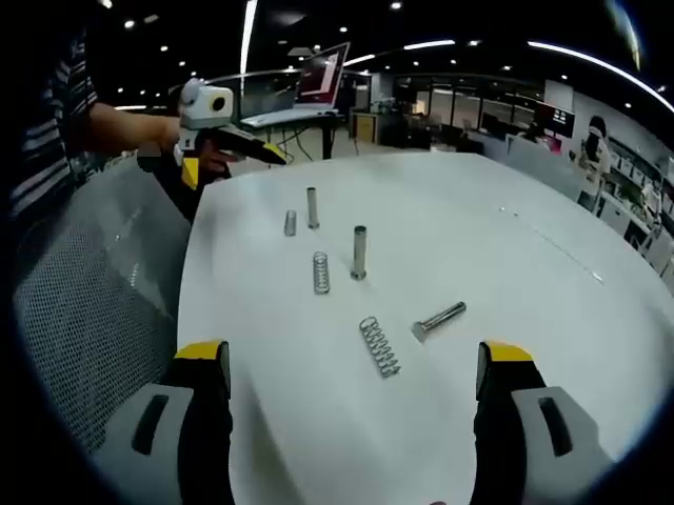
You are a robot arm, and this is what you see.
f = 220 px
Is the spot at (x=527, y=194) more distant from the camera than 100 cm? Return JSON.
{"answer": false}

depth of the spot at (x=470, y=98)
Measure in cm. Return JSON.
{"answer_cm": 375.1}

Does the spot at (x=410, y=219) fall at a range of less than 20 cm from the camera? Return JSON.
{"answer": false}

Which is further into the scene, the spot at (x=390, y=346) or the spot at (x=419, y=223)? Return JSON.
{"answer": "spot at (x=419, y=223)"}

What's the as-the-crow-flies distance from the spot at (x=470, y=98) to the spot at (x=390, y=346)? Measure in cm. Return JSON.
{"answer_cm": 587.1}

